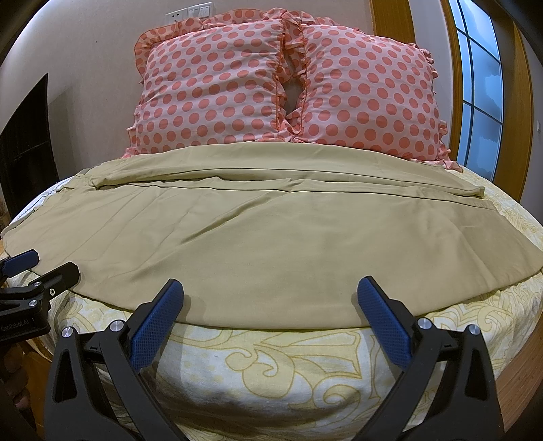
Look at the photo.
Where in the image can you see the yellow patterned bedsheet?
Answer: (x=271, y=367)
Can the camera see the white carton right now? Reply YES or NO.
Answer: NO.
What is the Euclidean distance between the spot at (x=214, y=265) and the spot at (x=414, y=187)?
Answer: 0.27 m.
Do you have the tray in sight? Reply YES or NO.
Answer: NO.
